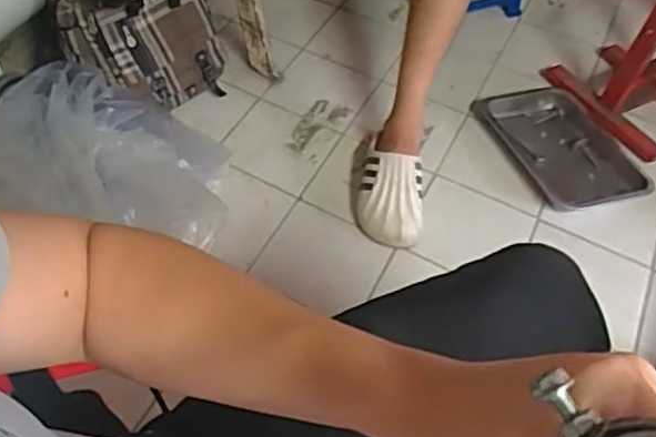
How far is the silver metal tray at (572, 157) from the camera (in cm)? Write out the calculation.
Edges: (471, 106), (652, 189)
Actual size ≈ 40.5 cm
Apparent size = √((652 - 471)² + (189 - 106)²) = 199 px
Focal length ≈ 660 px
Distance = focal length · actual size / apparent size = 660 · 40.5 / 199 = 134.3 cm
